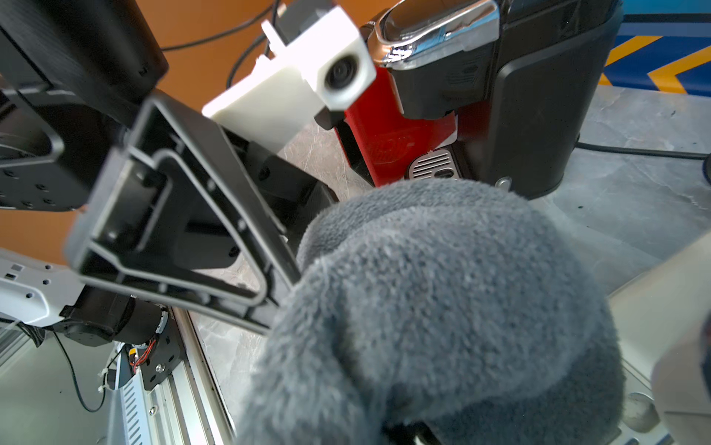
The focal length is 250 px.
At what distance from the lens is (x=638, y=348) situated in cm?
23.2

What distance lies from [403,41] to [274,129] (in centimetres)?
14.7

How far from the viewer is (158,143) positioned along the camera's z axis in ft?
0.284

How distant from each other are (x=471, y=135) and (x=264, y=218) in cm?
32.2

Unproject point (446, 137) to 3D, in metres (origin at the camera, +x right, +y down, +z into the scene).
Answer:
(0.179, -0.138, 0.454)

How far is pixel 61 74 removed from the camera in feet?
0.409

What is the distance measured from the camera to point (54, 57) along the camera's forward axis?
0.118 metres

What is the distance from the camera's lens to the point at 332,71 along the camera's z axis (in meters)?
0.132

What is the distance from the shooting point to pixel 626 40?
1.211 ft

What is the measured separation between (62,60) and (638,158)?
551 millimetres

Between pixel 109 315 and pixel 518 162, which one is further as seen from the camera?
pixel 109 315

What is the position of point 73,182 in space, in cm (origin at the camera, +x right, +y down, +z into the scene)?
(-17.4, -2.1, 15.7)

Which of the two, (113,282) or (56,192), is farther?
(56,192)

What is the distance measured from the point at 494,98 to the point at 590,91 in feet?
0.317

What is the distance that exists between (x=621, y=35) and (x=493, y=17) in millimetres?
362

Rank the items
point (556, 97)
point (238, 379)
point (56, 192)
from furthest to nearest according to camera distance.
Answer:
point (238, 379) → point (556, 97) → point (56, 192)

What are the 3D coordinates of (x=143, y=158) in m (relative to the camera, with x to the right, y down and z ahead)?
(-0.070, -0.019, 0.085)

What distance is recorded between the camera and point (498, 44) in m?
0.202

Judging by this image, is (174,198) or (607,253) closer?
(174,198)

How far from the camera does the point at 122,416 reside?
1.288ft

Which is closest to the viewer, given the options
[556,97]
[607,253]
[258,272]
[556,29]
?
[258,272]

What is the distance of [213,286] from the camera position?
83 mm

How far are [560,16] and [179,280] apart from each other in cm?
29.1
